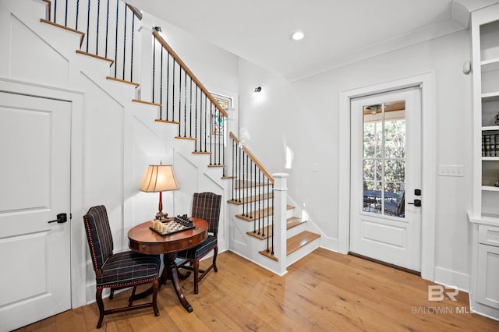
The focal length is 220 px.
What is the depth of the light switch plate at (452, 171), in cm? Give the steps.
Opposite edges: (437, 170), (464, 171)
Actual span ≈ 28.7 cm
Span in the image = √((464 - 437)² + (171 - 170)²) = 27 px
Distance from the camera = focal length · actual span / span in the image = 220 · 28.7 / 27 = 233.9 cm
